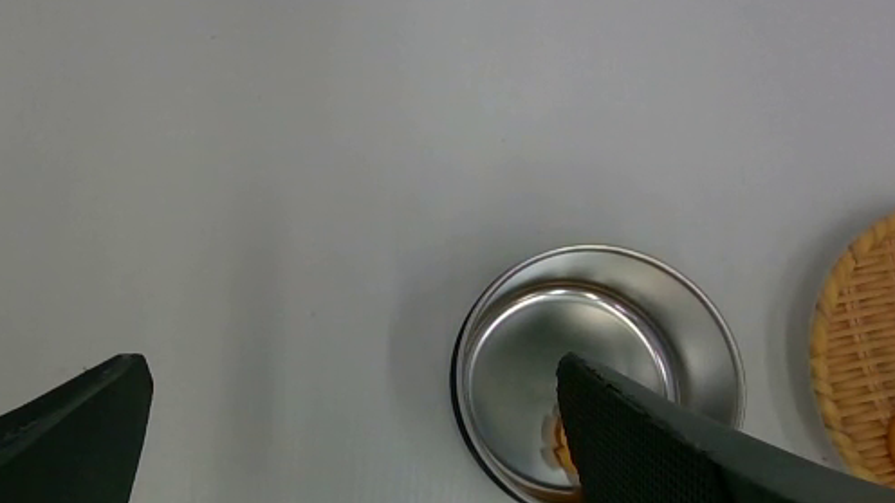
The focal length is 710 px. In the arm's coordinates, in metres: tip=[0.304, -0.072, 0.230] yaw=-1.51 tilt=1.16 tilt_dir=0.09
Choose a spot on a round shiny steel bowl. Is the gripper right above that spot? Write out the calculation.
Round shiny steel bowl: at (608, 305)
Going straight down, the gripper lands at: (375, 441)
Offset right in the picture: about 0.116 m
Offset up in the picture: about 0.065 m
Picture right, in the arm's axes = (cos(yaw), sin(yaw)) = (cos(-1.51), sin(-1.51)) = (0.061, -0.998)
Picture up, in the arm's axes = (-sin(yaw), cos(yaw)) = (0.998, 0.061)
Move = offset right * picture right + offset up * picture up = 0.116 * (0.061, -0.998) + 0.065 * (0.998, 0.061) = (0.072, -0.112) m
Goal = tip + move = (0.304, -0.072) + (0.072, -0.112) = (0.376, -0.184) m
Distance to move = sqrt(0.072^2 + (-0.112)^2) = 0.133 m
Lined up (within 0.02 m)? 0.133 >= 0.02, so no
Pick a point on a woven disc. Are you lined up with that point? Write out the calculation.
Woven disc: at (861, 332)
Going straight down, the gripper lands at: (375, 441)
Offset right in the picture: about 0.231 m
Offset up in the picture: about 0.049 m
Picture right, in the arm's axes = (cos(yaw), sin(yaw)) = (cos(-1.51), sin(-1.51)) = (0.061, -0.998)
Picture up, in the arm's axes = (-sin(yaw), cos(yaw)) = (0.998, 0.061)
Move = offset right * picture right + offset up * picture up = 0.231 * (0.061, -0.998) + 0.049 * (0.998, 0.061) = (0.063, -0.228) m
Goal = tip + move = (0.304, -0.072) + (0.063, -0.228) = (0.367, -0.300) m
Distance to move = sqrt(0.063^2 + (-0.228)^2) = 0.237 m
Lined up (within 0.02 m)? 0.237 >= 0.02, so no
